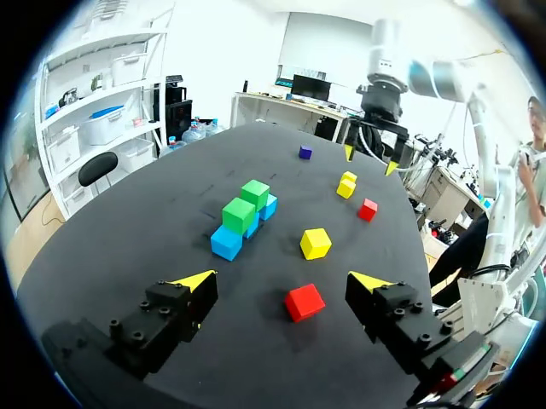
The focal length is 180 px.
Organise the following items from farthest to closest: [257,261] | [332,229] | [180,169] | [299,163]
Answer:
[299,163] > [180,169] > [332,229] > [257,261]

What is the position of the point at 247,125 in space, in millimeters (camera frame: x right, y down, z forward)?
(-143, -355, 704)

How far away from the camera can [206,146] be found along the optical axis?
18.65 inches

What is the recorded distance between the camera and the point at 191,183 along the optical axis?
329mm

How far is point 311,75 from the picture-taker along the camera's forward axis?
8.319 feet

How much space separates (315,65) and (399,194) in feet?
10.26

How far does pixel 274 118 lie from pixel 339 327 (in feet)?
11.59

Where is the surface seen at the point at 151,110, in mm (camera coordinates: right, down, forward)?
(-1395, -1055, 1336)

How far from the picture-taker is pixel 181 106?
1377 mm

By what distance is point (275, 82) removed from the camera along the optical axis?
2852 millimetres

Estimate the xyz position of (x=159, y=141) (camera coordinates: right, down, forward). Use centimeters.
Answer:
(-119.8, -66.6, 138.9)

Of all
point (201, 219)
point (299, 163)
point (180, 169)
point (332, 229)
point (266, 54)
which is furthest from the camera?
point (266, 54)

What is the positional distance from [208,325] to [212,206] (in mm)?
194

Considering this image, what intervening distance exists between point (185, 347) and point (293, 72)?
367.7 centimetres

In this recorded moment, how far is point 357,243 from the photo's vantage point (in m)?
0.29

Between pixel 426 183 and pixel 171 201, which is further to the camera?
pixel 426 183

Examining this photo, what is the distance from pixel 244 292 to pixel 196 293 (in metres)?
0.13

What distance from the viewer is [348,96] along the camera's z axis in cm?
236.1

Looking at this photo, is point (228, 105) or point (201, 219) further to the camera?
point (228, 105)

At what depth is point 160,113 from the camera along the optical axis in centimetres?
114.3

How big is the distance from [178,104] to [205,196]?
167.6 cm

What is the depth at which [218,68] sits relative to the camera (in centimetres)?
183.1

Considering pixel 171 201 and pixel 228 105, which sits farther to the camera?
pixel 228 105
